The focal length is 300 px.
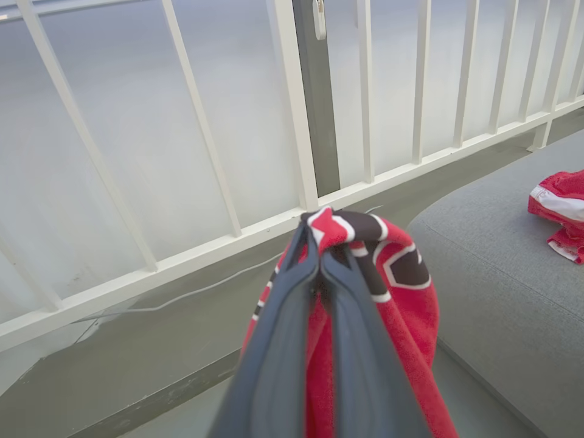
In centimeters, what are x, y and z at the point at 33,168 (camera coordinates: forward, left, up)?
(71.9, 61.8, 12.0)

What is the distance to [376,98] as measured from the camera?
97.6cm

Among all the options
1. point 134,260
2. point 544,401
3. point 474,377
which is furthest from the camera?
point 134,260

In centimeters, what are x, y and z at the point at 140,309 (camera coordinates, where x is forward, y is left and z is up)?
(85.8, 42.4, -25.5)

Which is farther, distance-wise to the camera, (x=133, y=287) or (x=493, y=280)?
(x=133, y=287)

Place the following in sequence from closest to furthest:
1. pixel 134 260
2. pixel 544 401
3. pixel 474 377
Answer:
pixel 544 401, pixel 474 377, pixel 134 260

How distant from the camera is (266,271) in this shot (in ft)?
2.980

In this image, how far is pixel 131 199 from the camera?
844mm

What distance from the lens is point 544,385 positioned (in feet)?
1.320

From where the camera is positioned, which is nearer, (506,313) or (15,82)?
(506,313)

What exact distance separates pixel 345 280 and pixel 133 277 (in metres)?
0.712

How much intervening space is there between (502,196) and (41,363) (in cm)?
114.0

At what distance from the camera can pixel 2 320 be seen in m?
0.679

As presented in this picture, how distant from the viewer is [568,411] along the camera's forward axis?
0.380 m

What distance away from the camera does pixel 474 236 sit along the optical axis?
50.1cm

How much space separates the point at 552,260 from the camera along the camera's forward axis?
0.418 m

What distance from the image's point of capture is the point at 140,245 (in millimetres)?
652

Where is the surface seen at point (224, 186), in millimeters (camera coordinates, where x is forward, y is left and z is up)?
(675, 149, 74)

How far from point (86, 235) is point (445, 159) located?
3.696 feet

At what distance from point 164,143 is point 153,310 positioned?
46.6 cm

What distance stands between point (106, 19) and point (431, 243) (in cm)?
84.2

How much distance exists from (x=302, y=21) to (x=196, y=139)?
41.8 centimetres

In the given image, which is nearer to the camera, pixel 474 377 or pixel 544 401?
pixel 544 401
